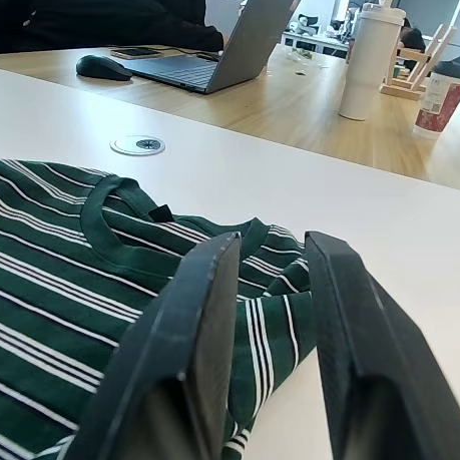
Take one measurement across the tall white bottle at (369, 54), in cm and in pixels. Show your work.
True size: about 8.2 cm
Edge pixels: (352, 49), (390, 60)
Size in the image = sqrt((390 - 352)^2 + (60 - 49)^2) = 40 px
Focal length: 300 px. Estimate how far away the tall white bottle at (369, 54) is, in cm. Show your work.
Depth = focal length * true size / size in the image = 300 * 8.2 / 40 = 61.5 cm
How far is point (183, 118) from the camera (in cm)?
47.0
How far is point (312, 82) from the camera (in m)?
0.999
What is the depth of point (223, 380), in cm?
7.6
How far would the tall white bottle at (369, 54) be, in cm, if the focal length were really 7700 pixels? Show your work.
Depth = focal length * true size / size in the image = 7700 * 8.2 / 40 = 1578.5 cm
